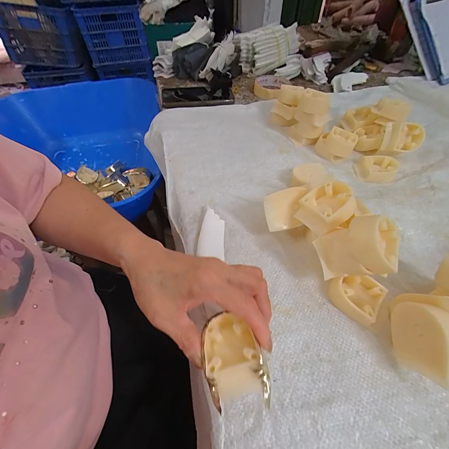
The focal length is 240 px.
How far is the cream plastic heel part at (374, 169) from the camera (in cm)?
40.0
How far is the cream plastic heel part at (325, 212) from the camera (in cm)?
27.7
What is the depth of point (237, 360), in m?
0.18
